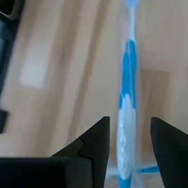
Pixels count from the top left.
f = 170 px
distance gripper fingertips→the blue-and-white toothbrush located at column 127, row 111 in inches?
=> 1.1 in
